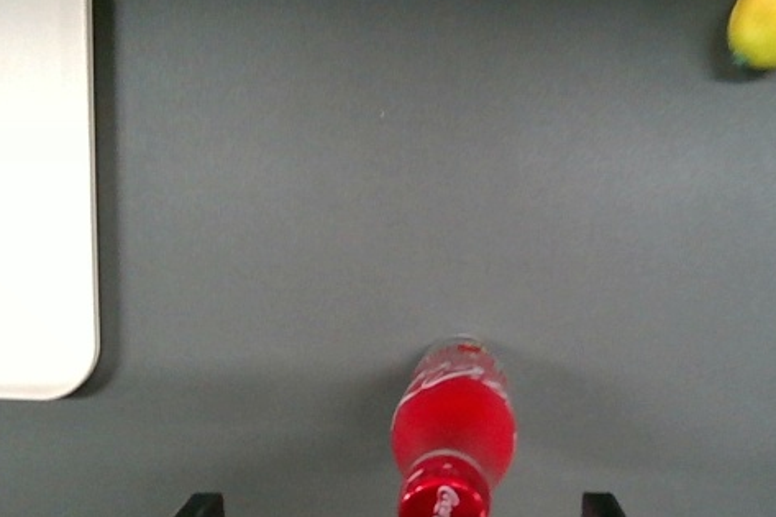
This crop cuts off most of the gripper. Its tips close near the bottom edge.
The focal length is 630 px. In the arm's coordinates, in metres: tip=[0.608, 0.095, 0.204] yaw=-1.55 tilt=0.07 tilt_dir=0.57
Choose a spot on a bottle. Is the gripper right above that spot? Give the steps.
Bottle: pixel (455, 420)
Where the gripper would land: (418, 420)
Gap right in the image: about 0.013 m
Gap up in the image: about 0.001 m
Image right, in the arm's axes = (cos(yaw), sin(yaw)) = (cos(-1.55), sin(-1.55)) = (0.021, -1.000)
Image up, in the arm's axes = (-sin(yaw), cos(yaw)) = (1.000, 0.021)
Move = gap right * image right + gap up * image up = 0.013 * (0.021, -1.000) + 0.001 * (1.000, 0.021) = (0.001, -0.013) m
Target = tip + move = (0.608, 0.095) + (0.001, -0.013) = (0.609, 0.082) m
Distance to move = sqrt(0.001^2 + (-0.013)^2) = 0.013 m
Lined up (within 0.02 m)? 0.013 < 0.02, so yes
